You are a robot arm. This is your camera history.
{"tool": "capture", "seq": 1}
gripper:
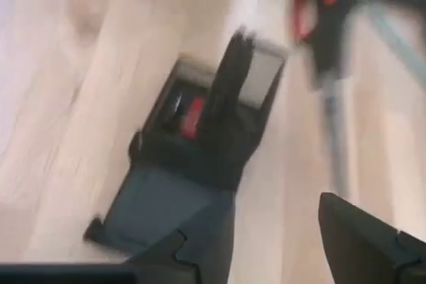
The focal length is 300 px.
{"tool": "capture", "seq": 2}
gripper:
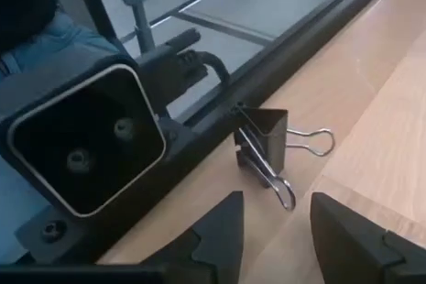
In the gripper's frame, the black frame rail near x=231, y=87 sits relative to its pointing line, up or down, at 3.9 cm up.
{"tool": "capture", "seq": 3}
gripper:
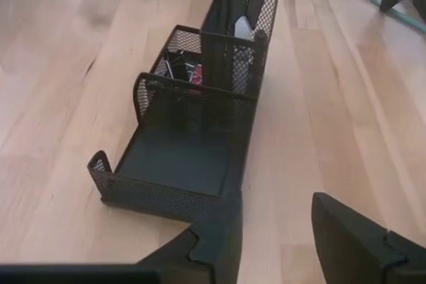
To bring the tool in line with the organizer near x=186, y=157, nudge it left.
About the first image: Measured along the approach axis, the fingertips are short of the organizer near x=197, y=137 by 20.3 cm.
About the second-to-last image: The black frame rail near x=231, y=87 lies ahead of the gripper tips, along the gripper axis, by 6.4 cm.
